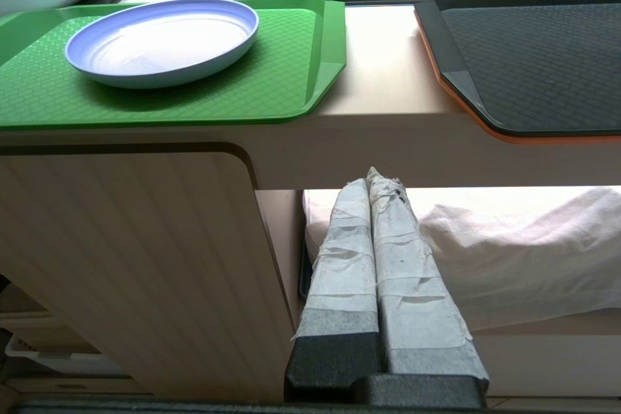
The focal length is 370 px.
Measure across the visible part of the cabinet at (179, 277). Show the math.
True size: about 39.7 cm
Edge pixels: (9, 279), (279, 276)
Size in pixels = sqrt((279 - 9)^2 + (279 - 276)^2) = 270 px
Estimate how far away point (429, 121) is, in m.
0.319
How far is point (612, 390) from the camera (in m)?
0.900
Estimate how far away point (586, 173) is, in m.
0.366
